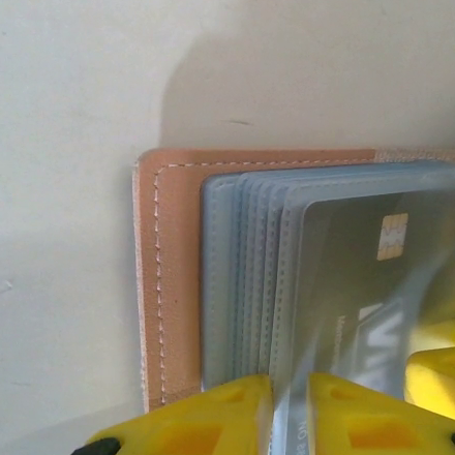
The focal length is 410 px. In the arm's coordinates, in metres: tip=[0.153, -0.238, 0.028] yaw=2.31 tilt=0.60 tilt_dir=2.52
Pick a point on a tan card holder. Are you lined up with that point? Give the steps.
Tan card holder: pixel (169, 274)
Where the gripper would land if lowered vertically: (284, 393)
Error right in the picture ~ -0.021 m
Error up in the picture ~ 0.032 m
Picture right, in the arm's axes = (cos(yaw), sin(yaw)) = (cos(2.31), sin(2.31)) = (-0.674, 0.739)
Picture up, in the arm's axes = (-sin(yaw), cos(yaw)) = (-0.739, -0.674)
Move = error right * picture right + error up * picture up = -0.021 * (-0.674, 0.739) + 0.032 * (-0.739, -0.674) = (-0.009, -0.037) m
New position = tip + move = (0.153, -0.238) + (-0.009, -0.037) = (0.144, -0.275) m
Length of the move = sqrt((-0.009)**2 + (-0.037)**2) = 0.038 m
Lined up (within 0.02 m)? 0.038 >= 0.02, so no
